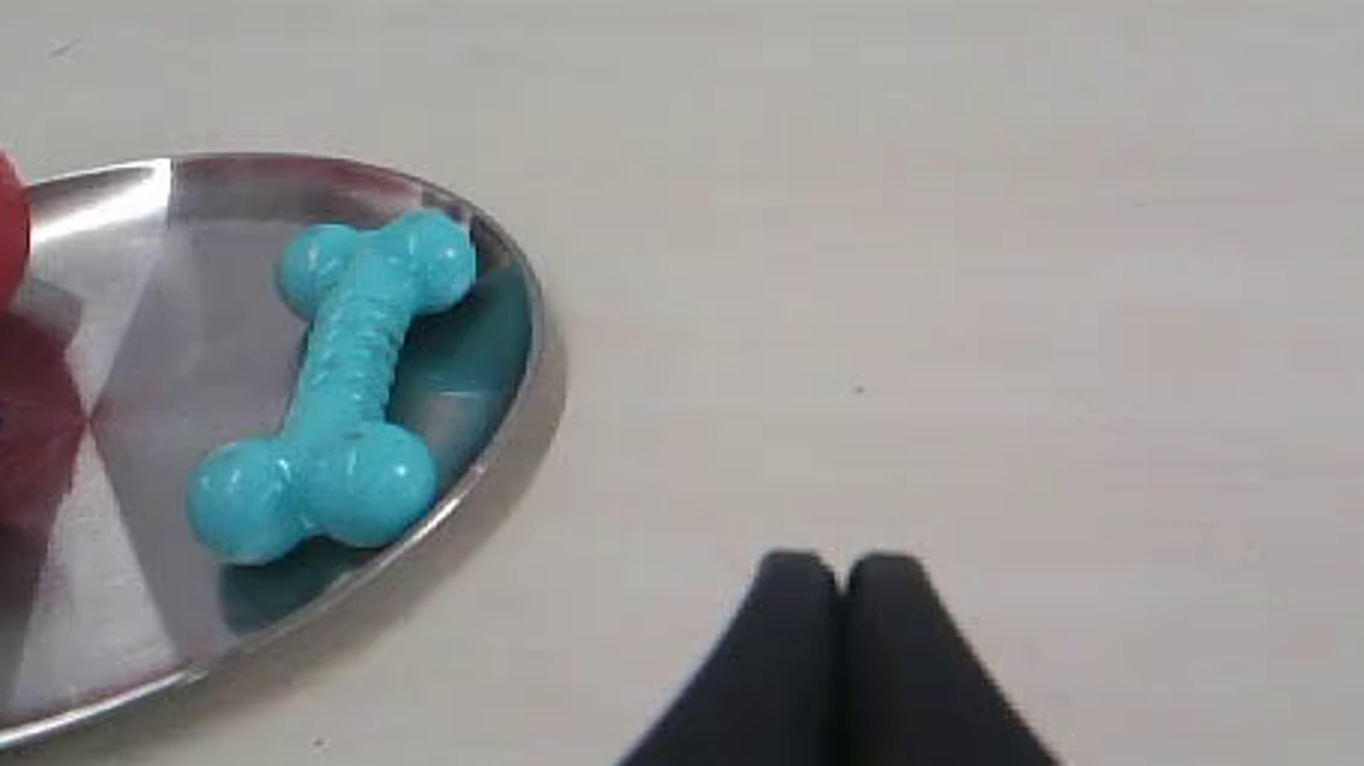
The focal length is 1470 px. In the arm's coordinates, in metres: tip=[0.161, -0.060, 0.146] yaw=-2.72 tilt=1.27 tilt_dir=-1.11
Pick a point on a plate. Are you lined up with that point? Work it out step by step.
Plate: at (157, 653)
Where the gripper would land if lowered straight down: below the image
Error right in the image: about -0.168 m
Error up in the image: about 0.151 m
Image right, in the arm's axes = (cos(yaw), sin(yaw)) = (cos(-2.72), sin(-2.72)) = (-0.912, -0.409)
Image up, in the arm's axes = (-sin(yaw), cos(yaw)) = (0.409, -0.912)
Move = error right * image right + error up * image up = -0.168 * (-0.912, -0.409) + 0.151 * (0.409, -0.912) = (0.215, -0.069) m
Goal = tip + move = (0.161, -0.060) + (0.215, -0.069) = (0.376, -0.129) m
Length of the move = sqrt(0.215^2 + (-0.069)^2) = 0.226 m
Lined up (within 0.02 m)? 0.226 >= 0.02, so no
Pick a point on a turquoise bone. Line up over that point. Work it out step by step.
Turquoise bone: at (336, 390)
Where the gripper would land if lowered straight down: below the image
Error right in the image: about -0.140 m
Error up in the image: about 0.224 m
Image right, in the arm's axes = (cos(yaw), sin(yaw)) = (cos(-2.72), sin(-2.72)) = (-0.912, -0.409)
Image up, in the arm's axes = (-sin(yaw), cos(yaw)) = (0.409, -0.912)
Move = error right * image right + error up * image up = -0.140 * (-0.912, -0.409) + 0.224 * (0.409, -0.912) = (0.219, -0.147) m
Goal = tip + move = (0.161, -0.060) + (0.219, -0.147) = (0.380, -0.207) m
Length of the move = sqrt(0.219^2 + (-0.147)^2) = 0.264 m
Lined up already (within 0.02 m)? 0.264 >= 0.02, so no
